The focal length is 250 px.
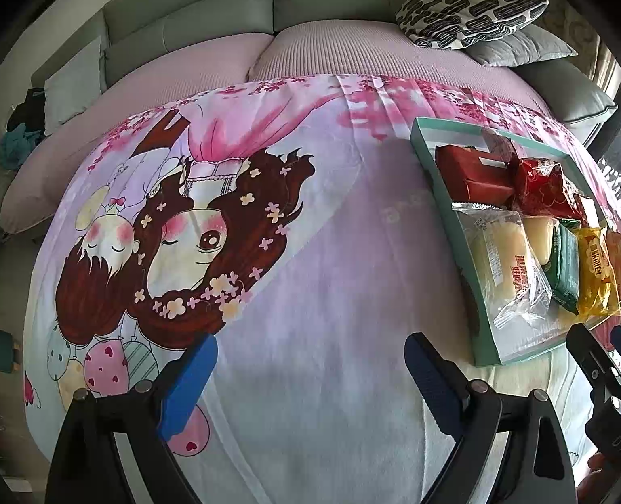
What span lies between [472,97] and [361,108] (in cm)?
22.3

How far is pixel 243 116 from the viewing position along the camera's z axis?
26.4cm

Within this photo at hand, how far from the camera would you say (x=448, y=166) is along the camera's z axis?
157 mm

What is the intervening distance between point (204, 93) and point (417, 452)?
505 mm

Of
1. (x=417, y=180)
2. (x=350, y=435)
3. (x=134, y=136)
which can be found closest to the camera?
(x=350, y=435)

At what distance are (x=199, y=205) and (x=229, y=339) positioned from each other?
0.410 feet

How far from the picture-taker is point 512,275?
0.109 meters

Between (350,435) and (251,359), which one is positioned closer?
(350,435)

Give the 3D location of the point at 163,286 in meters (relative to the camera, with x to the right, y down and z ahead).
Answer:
(-0.120, 0.027, 0.174)

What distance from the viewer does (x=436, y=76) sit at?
1.046ft

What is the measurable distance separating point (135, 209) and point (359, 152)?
23.2 centimetres

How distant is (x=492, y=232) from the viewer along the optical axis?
13.0cm

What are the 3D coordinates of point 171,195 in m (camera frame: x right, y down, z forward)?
(-0.136, -0.058, 0.214)

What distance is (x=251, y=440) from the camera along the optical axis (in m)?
0.121

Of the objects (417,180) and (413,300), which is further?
(417,180)

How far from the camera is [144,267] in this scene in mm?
183

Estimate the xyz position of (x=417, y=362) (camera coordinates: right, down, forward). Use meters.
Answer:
(0.047, 0.047, 0.092)

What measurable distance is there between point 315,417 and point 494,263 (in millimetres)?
146

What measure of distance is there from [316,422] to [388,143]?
0.250m

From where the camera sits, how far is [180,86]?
383 millimetres

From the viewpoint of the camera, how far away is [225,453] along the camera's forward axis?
0.115 m

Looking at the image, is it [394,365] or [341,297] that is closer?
[394,365]

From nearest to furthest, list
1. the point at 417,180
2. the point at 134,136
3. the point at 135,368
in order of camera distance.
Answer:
1. the point at 135,368
2. the point at 417,180
3. the point at 134,136
